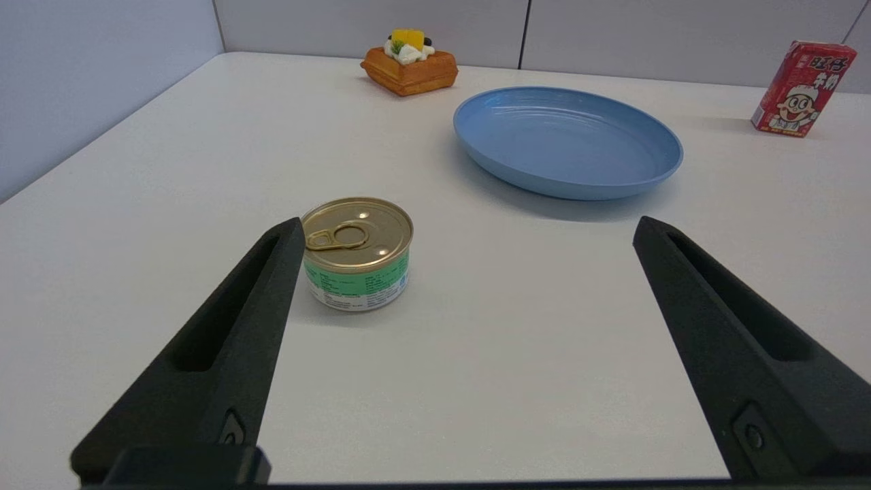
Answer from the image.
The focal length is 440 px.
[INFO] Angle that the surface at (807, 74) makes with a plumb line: 4 deg
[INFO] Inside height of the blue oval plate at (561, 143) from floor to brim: 23 mm
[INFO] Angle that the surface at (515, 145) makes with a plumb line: 88 deg
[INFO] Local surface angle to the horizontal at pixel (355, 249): 1 deg
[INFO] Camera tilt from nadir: 51 deg
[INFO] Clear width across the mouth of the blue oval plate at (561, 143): 186 mm
